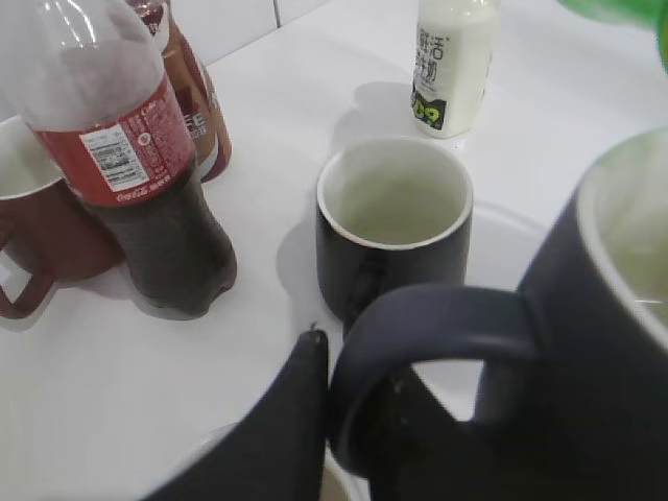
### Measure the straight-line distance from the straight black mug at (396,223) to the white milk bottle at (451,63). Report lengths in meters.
0.122 metres

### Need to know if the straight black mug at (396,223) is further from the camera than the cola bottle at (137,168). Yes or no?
yes

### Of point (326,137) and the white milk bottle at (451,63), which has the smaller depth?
the white milk bottle at (451,63)

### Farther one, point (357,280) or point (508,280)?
point (508,280)

